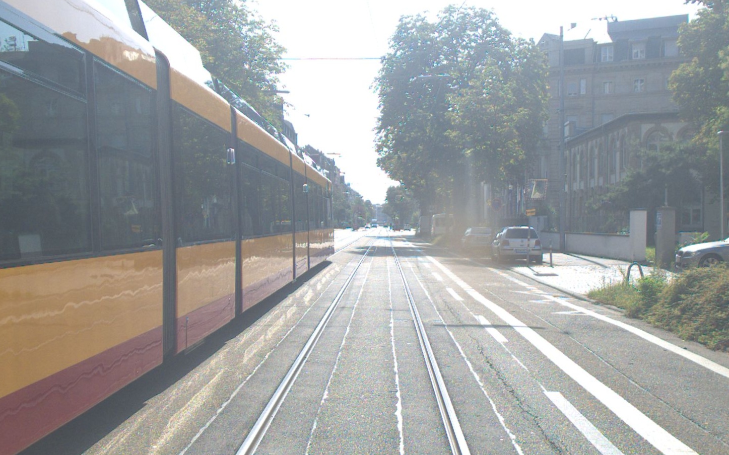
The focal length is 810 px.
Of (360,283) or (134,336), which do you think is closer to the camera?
(134,336)

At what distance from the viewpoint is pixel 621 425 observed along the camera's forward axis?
629cm

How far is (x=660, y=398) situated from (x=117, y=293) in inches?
189

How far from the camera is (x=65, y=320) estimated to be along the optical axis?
4.87 meters

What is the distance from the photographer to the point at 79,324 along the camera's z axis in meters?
5.07

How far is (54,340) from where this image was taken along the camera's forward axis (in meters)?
4.60

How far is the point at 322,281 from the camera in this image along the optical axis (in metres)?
20.7

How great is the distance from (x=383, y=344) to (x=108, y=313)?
4985 mm

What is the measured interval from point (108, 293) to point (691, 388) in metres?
5.47

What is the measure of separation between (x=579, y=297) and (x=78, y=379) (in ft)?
50.3

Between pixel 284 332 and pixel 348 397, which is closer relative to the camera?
pixel 348 397

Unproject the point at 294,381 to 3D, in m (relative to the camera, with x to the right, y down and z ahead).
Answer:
(-0.68, 1.44, 8.01)

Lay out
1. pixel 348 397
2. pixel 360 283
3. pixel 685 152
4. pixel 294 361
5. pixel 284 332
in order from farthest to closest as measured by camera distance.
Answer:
pixel 685 152 > pixel 360 283 > pixel 284 332 > pixel 294 361 > pixel 348 397

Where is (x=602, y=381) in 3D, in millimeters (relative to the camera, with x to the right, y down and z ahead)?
(2366, 1458, 8075)

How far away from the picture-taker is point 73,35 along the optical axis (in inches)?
201

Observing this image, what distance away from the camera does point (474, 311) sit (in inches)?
556

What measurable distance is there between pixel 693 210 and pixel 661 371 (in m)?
44.1

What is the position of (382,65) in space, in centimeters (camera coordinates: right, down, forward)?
(125, -1080, 5683)

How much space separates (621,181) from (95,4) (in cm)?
4326

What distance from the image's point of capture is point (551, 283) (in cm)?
2238

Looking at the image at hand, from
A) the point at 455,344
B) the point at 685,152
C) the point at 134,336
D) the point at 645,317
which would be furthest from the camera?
the point at 685,152

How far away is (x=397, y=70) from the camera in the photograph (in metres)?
53.4

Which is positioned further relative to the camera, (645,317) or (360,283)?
(360,283)
